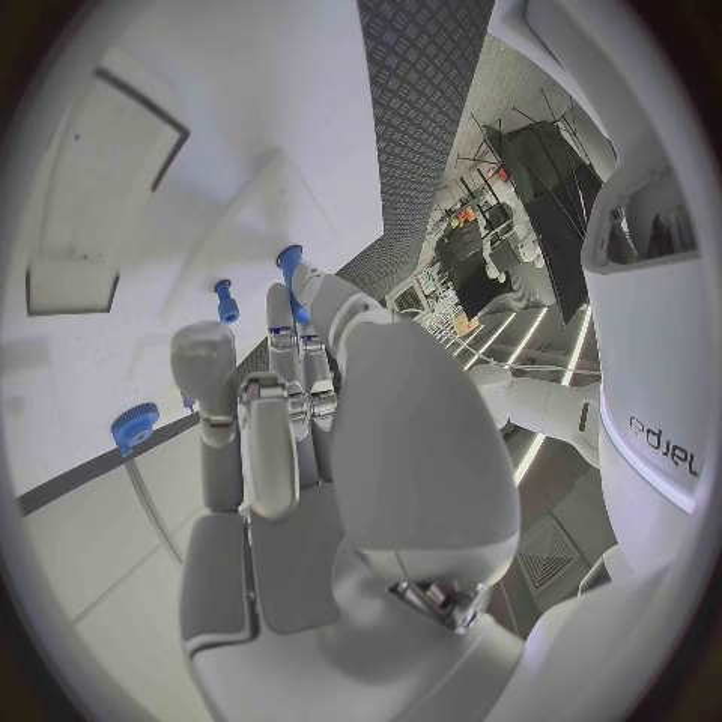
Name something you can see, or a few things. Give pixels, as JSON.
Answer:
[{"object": "gear", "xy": [136, 426]}]

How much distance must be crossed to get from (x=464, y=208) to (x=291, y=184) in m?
1.930

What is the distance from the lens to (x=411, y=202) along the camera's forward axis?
0.194 meters

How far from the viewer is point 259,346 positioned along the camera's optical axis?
0.274 metres

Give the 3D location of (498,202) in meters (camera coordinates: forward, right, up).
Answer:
(1.502, 1.468, 1.288)

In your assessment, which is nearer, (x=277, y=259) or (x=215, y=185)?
(x=215, y=185)

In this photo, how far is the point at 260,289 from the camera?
0.155 m

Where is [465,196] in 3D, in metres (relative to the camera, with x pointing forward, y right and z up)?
(1.594, 1.117, 1.320)

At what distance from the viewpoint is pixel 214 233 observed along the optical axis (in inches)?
3.16

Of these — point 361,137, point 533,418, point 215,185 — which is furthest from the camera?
point 533,418

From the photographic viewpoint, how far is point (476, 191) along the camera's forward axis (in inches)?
63.93

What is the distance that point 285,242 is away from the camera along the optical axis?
12.8 cm

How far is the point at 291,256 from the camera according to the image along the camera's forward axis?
0.129 metres

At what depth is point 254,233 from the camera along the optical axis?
101mm

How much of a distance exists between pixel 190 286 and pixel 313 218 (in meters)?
0.088

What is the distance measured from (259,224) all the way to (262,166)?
0.032 m

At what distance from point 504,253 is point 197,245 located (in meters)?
2.706

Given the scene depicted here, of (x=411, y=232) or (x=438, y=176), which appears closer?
(x=438, y=176)
